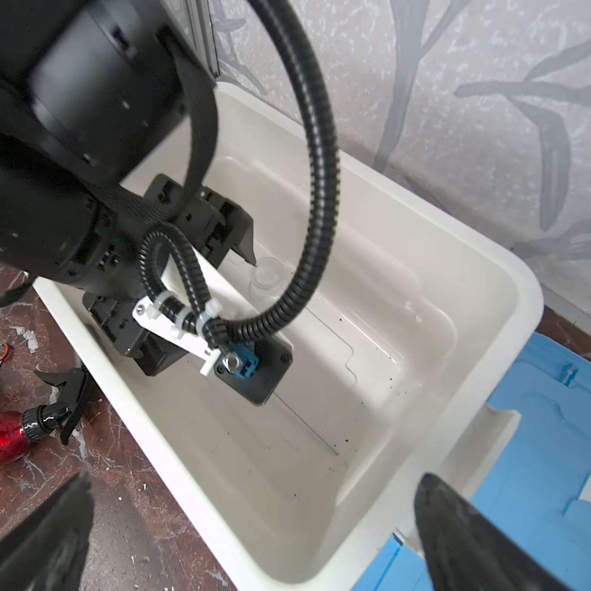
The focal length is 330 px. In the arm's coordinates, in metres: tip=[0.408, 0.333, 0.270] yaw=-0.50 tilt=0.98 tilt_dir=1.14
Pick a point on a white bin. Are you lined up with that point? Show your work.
White bin: at (293, 478)
Spot straight below the gripper: (273, 494)
Error right in the image: about 0.018 m
Error up in the image: about 0.012 m
Image right, in the arm's axes = (cos(yaw), sin(yaw)) = (cos(-0.50), sin(-0.50)) = (0.878, -0.479)
Image up, in the arm's axes = (-sin(yaw), cos(yaw)) = (0.479, 0.878)
Move = error right * image right + error up * image up = 0.018 * (0.878, -0.479) + 0.012 * (0.479, 0.878) = (0.022, 0.002) m
Goal = tip + move = (0.408, 0.333) + (0.022, 0.002) = (0.430, 0.335) m
Length of the move = sqrt(0.022^2 + 0.002^2) = 0.022 m
Lined up (within 0.02 m)? 0.022 >= 0.02, so no
